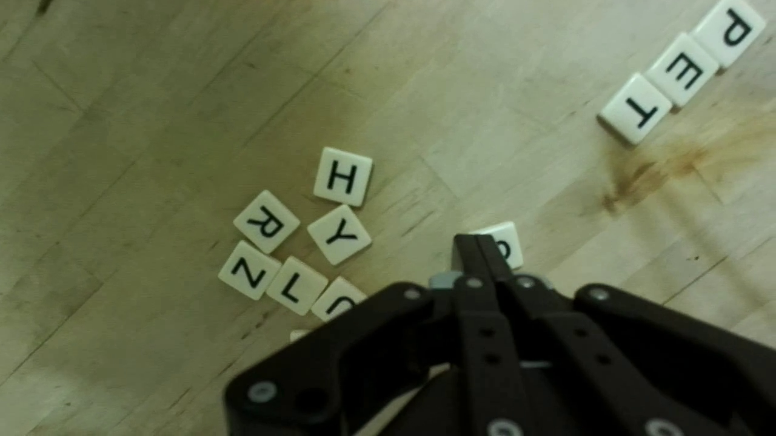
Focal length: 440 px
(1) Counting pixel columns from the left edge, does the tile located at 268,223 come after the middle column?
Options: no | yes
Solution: no
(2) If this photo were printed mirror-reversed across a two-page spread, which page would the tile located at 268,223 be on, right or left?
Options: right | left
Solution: right
